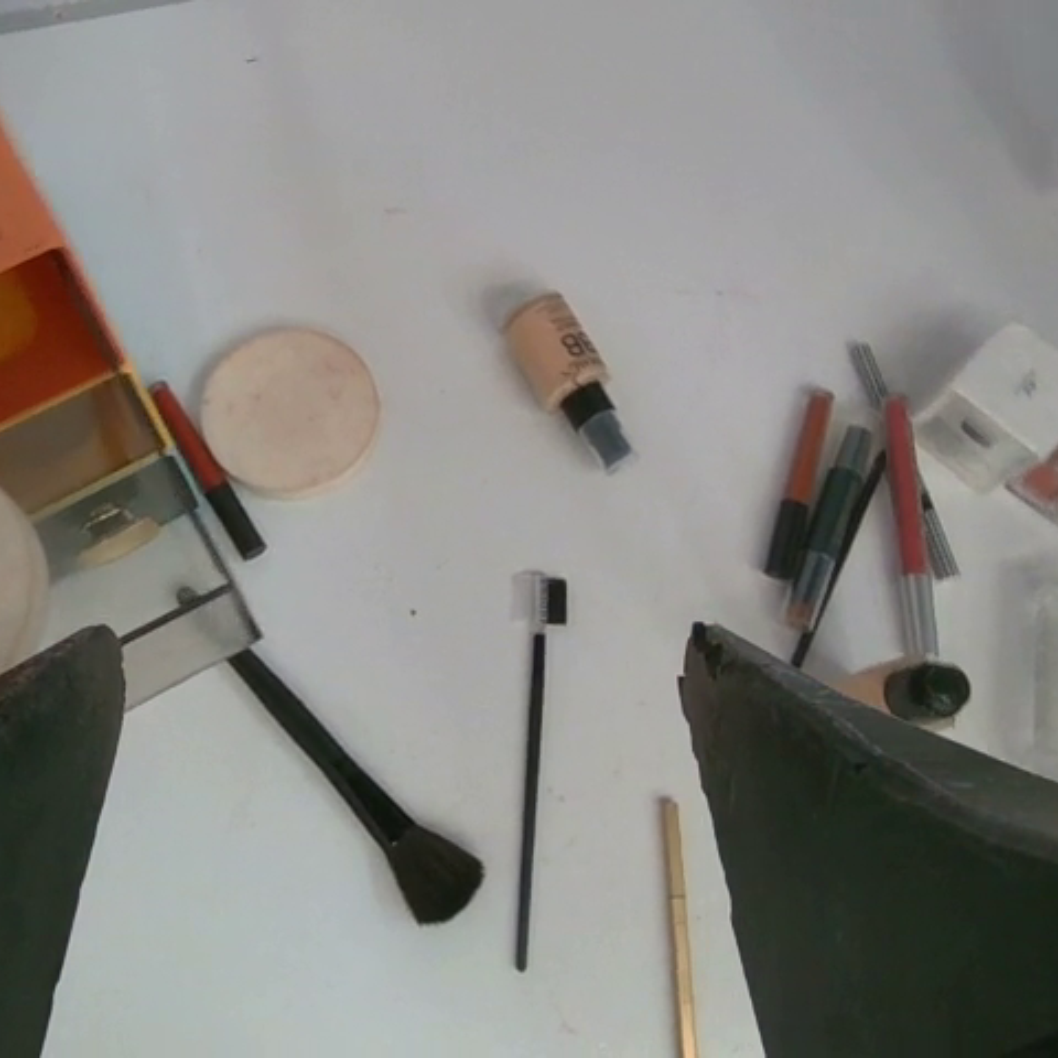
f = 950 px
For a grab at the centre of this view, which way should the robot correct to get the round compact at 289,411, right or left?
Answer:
left
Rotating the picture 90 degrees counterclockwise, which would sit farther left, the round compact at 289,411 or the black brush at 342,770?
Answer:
the round compact
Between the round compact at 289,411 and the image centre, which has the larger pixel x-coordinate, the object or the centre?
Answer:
the centre
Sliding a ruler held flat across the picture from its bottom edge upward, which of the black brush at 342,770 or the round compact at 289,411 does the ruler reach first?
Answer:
the black brush
